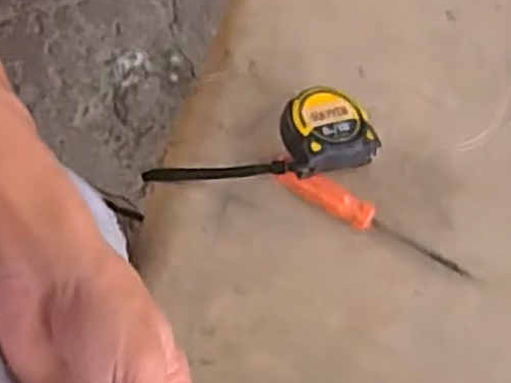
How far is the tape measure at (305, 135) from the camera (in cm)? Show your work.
Opposite edges: (142, 173), (375, 129)
Real size parallel to the image plane ≈ 19.4 cm
Apparent size = √((375 - 142)² + (173 - 129)²) = 237 px
Focal length ≈ 750 px
Distance from the camera = focal length · real size / apparent size = 750 · 19.4 / 237 = 61.4 cm
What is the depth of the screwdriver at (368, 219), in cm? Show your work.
Opposite edges: (286, 173), (471, 278)
Real size parallel to the image plane ≈ 16.9 cm
Apparent size = √((471 - 286)² + (278 - 173)²) = 213 px
Distance from the camera = focal length · real size / apparent size = 750 · 16.9 / 213 = 59.5 cm
